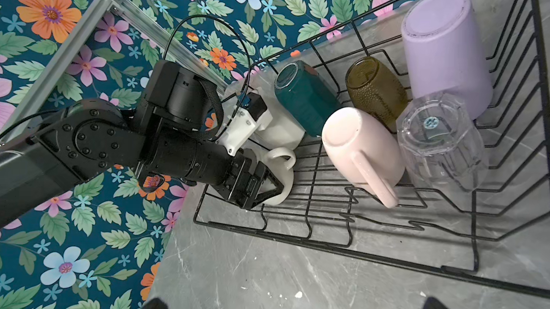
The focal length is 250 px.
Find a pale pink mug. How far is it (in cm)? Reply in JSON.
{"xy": [361, 146], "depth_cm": 28.1}
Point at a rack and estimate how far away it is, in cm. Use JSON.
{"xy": [487, 236], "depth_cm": 27.7}
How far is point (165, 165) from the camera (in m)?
0.307
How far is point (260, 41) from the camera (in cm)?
71.7
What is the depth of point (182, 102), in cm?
30.0
